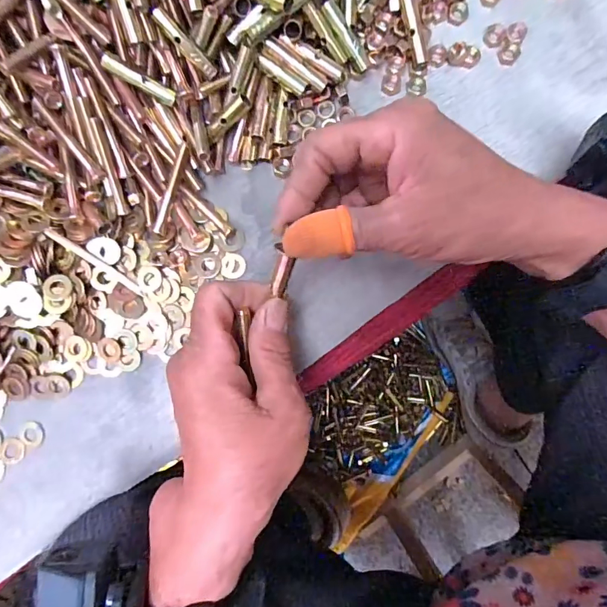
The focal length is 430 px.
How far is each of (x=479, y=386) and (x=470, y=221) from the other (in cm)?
45.9

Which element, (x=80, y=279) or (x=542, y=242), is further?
(x=80, y=279)

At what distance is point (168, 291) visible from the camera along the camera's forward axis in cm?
27.1

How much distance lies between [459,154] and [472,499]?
668 mm

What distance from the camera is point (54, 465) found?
0.895 feet

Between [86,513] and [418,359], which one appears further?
[418,359]

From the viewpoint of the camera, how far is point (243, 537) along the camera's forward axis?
19.4cm

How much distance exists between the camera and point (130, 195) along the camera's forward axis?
0.898 feet

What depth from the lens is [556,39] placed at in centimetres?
27.5

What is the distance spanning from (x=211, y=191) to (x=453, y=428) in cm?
57.1

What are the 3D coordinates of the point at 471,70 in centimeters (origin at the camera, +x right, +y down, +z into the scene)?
(11.0, -15.3, 27.9)

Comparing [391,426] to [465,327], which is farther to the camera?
[391,426]

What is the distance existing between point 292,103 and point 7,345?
0.237 meters

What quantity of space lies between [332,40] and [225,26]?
0.065 m

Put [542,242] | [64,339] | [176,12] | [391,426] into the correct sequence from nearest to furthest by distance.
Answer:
[542,242], [176,12], [64,339], [391,426]

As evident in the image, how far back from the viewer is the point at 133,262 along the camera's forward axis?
0.901 ft

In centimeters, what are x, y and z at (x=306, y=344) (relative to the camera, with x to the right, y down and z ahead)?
(0.2, 2.6, 27.4)

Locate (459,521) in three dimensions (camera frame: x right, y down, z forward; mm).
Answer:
(251, 352, 688)

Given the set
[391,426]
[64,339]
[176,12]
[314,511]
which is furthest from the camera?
[391,426]

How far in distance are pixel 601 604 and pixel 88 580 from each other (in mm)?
245

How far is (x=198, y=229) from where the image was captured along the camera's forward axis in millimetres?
272

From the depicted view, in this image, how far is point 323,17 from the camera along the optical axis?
0.846 ft

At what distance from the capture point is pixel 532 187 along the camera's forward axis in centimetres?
18.9
